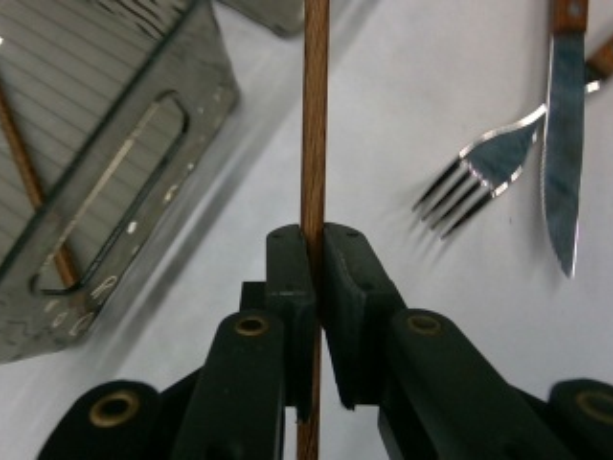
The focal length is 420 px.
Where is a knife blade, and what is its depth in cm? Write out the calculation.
Pixel: (566, 43)
Edge pixels: (543, 137), (581, 139)
Span in pixels = sqrt((581 - 543)^2 + (139 - 137)^2) = 38 px
Physical span ≈ 1.5 cm
Distance = focal length * physical span / span in pixels = 420 * 1.5 / 38 = 16.6 cm
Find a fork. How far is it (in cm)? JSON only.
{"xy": [485, 169], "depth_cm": 18.6}
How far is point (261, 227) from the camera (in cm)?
19.3
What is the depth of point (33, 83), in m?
0.214
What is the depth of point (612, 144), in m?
0.184
